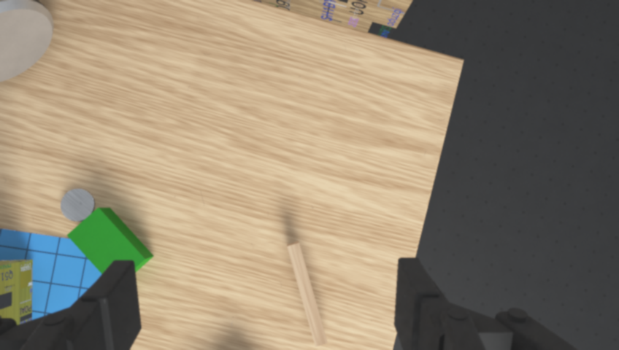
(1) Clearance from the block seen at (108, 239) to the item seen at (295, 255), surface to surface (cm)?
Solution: 9.8
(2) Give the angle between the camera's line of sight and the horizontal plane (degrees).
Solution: 85
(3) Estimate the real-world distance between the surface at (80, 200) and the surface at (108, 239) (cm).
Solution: 4.4
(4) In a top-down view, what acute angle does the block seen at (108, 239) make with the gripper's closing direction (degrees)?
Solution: 48
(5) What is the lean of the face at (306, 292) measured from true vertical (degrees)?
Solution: 90
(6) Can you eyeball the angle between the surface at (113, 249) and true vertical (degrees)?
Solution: 90
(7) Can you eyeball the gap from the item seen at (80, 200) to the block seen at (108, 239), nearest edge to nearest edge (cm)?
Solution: 0.5
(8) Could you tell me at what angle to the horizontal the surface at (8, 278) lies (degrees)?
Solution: 90
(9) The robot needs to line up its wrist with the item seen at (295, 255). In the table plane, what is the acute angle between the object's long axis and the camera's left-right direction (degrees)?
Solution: 74
